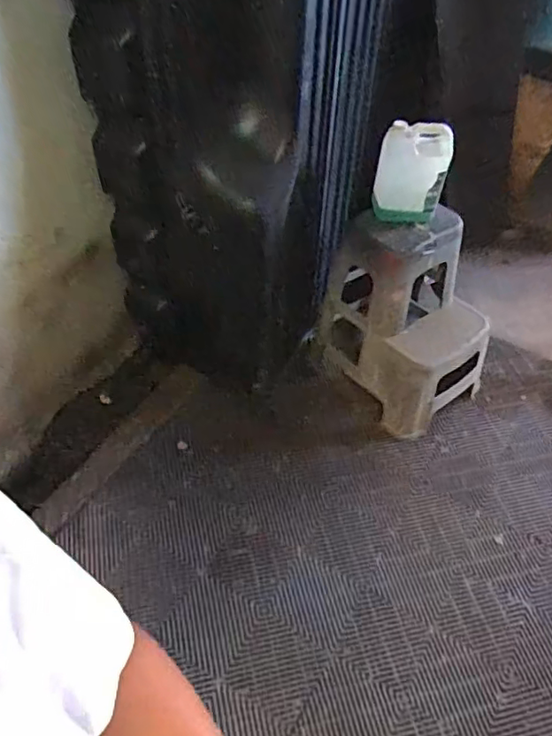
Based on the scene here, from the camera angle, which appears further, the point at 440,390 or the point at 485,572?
the point at 440,390

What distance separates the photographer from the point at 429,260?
1825 millimetres

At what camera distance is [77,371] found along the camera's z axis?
6.161ft

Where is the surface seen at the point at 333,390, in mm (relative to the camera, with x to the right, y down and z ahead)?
(195, 77, 2012)

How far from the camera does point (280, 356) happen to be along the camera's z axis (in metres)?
2.11

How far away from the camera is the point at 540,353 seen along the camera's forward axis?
2.33m

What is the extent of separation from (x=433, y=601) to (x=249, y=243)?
45.53 inches

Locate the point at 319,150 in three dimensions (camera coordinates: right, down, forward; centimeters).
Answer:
(12.2, -60.4, 164.2)

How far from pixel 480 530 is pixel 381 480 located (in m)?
0.32

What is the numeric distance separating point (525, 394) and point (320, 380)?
76.1 centimetres

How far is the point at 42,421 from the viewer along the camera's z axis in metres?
1.77

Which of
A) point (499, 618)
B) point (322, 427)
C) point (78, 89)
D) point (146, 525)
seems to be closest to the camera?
point (78, 89)

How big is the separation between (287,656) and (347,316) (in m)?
1.11

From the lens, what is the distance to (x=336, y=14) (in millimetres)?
1518

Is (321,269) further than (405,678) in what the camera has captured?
Yes

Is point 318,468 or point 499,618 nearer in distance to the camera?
point 499,618

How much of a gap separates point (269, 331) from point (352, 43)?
93.0 cm

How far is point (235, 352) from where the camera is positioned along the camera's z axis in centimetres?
217.7

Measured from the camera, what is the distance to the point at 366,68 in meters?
1.82

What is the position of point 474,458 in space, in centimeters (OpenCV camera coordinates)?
(64.5, 29.4, 191.7)

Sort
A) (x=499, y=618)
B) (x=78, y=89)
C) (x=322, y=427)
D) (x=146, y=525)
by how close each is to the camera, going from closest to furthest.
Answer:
(x=78, y=89)
(x=499, y=618)
(x=146, y=525)
(x=322, y=427)

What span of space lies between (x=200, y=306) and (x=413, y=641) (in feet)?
4.08

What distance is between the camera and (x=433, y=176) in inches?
65.98
